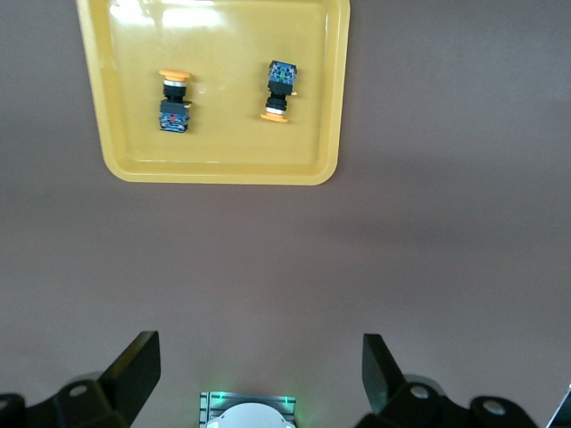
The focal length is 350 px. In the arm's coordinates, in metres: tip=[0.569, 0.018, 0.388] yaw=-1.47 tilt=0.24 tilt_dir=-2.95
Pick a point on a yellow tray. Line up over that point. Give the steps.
Yellow tray: at (225, 42)
Going straight down, the gripper lands at: (271, 167)
Gap right in the image ≈ -0.058 m
Gap up in the image ≈ 0.173 m
Image right, in the arm's axes = (cos(yaw), sin(yaw)) = (cos(-1.47), sin(-1.47)) = (0.101, -0.995)
Image up, in the arm's axes = (-sin(yaw), cos(yaw)) = (0.995, 0.101)
Move = gap right × image right + gap up × image up = -0.058 × (0.101, -0.995) + 0.173 × (0.995, 0.101) = (0.166, 0.075) m
Target = tip + move = (0.569, 0.018) + (0.166, 0.075) = (0.735, 0.093) m
Distance to move = √(0.166² + 0.075²) = 0.182 m
Lined up before moving (within 0.02 m)? 0.182 ≥ 0.02, so no
